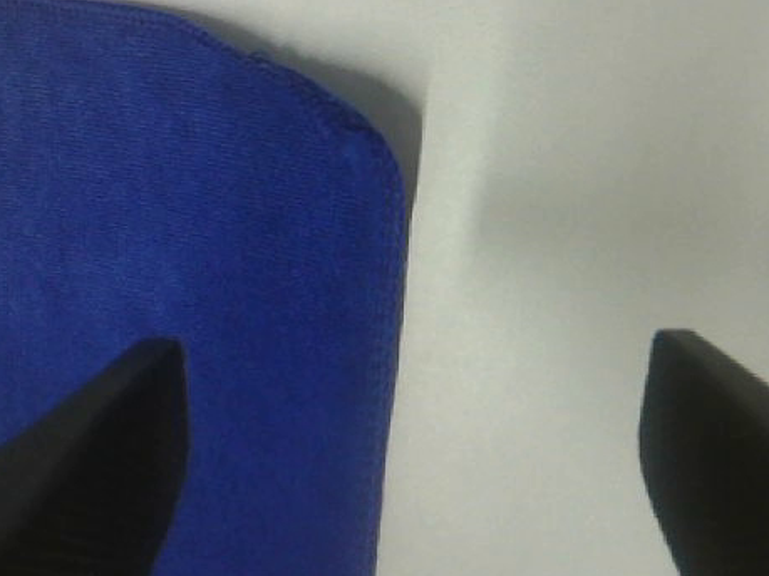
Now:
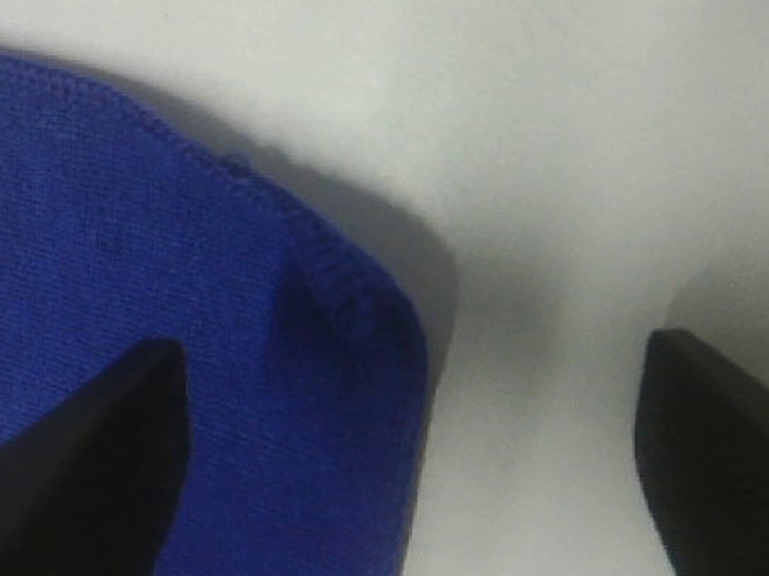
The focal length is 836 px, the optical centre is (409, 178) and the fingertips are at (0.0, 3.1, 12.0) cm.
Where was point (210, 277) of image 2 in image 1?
[251, 146]
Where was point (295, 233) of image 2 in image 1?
[309, 103]
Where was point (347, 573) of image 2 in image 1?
[360, 346]
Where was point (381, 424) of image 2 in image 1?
[375, 235]
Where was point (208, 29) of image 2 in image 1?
out of view
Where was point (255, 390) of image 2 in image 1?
[287, 224]
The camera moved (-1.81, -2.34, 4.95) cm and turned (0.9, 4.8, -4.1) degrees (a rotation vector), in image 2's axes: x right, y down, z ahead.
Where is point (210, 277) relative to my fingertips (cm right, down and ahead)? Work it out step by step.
Same point in image 1: (251, 146)
Lens distortion: small
With the camera's turn undone = (251, 146) rotated by (-0.9, -4.8, 4.1) degrees = (180, 145)
Shift in y = 145 - 277 = -132 px
Pixels from centre = 145 - 178 = -33 px
Depth = (focal length * move down - pixels from centre * move ahead) / shift = (836 * (-2.34) - (-33) * 4.95) / (-132) = (-1956.24 - (-163.35)) / (-132) = -1792.89 / (-132) = 13.6 cm
Right of the camera = (x - centre x) * depth / focal length = (210 - 409) * 13.6 / 836 = -3.2 cm
Down from the camera = (y - centre y) * depth / focal length = (277 - 178) * 13.6 / 836 = 1.6 cm
From the fingertips = (right, down, depth) - fingertips = (-3.2, 1.6, 13.6) - (0.0, 3.1, 12.0) = (-3.2, -1.5, 1.6) cm
Between the fingers? no
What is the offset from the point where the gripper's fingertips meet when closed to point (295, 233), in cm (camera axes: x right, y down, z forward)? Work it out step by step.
Same point in image 1: (309, 103)
Lens distortion: small
With the camera's turn undone = (309, 103) rotated by (-0.9, -4.8, 4.1) degrees = (243, 106)
Shift in y = 106 - 233 = -127 px
Pixels from centre = 106 - 178 = -72 px
Depth = (focal length * move down - pixels from centre * move ahead) / shift = (836 * (-2.34) - (-72) * 4.95) / (-127) = (-1956.24 - (-356.4)) / (-127) = -1599.84 / (-127) = 12.6 cm
Right of the camera = (x - centre x) * depth / focal length = (295 - 409) * 12.6 / 836 = -1.7 cm
Down from the camera = (y - centre y) * depth / focal length = (233 - 178) * 12.6 / 836 = 0.8 cm
From the fingertips = (right, down, depth) - fingertips = (-1.7, 0.8, 12.6) - (0.0, 3.1, 12.0) = (-1.7, -2.3, 0.6) cm
Between the fingers? no
